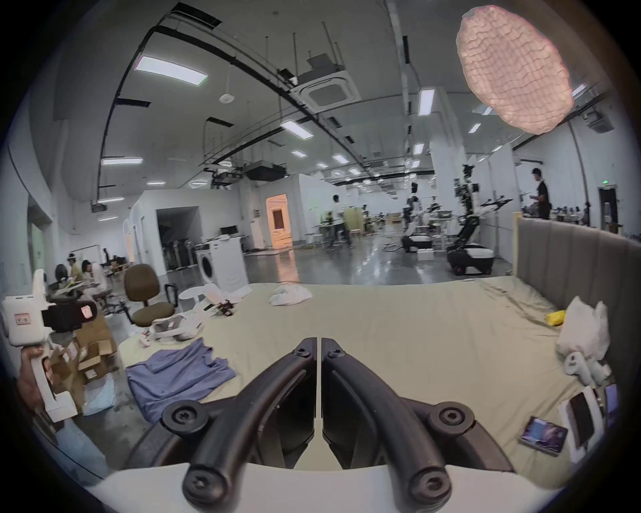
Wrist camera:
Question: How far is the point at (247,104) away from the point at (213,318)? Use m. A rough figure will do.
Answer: They're about 6.45 metres apart.

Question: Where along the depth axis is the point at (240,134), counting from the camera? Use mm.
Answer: Somewhere near 5909 millimetres.

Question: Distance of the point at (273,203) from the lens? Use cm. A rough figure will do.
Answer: Close to 771 centimetres.

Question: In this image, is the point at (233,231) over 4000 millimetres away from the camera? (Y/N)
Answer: Y.

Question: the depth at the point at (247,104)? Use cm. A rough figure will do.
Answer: Roughly 441 centimetres from the viewpoint.

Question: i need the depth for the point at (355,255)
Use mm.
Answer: Depth: 4489 millimetres.

